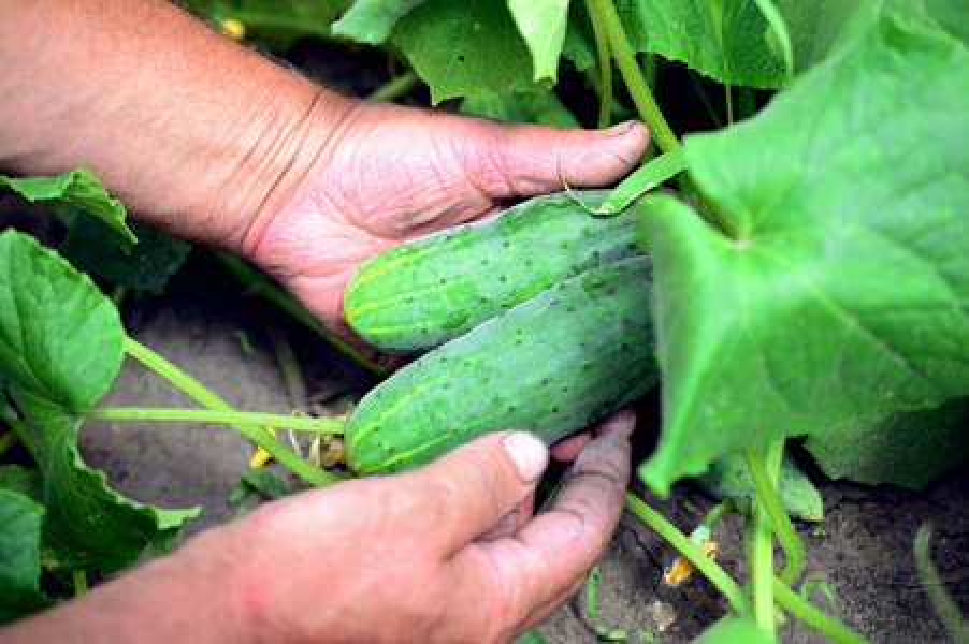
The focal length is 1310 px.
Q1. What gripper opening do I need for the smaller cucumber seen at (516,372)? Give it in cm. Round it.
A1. Approximately 4 cm.

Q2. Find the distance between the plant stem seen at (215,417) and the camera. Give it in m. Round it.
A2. Approximately 0.41 m.

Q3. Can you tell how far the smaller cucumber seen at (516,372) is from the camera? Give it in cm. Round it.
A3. Approximately 41 cm.

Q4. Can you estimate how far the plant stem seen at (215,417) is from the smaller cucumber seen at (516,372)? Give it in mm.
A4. Approximately 96 mm.

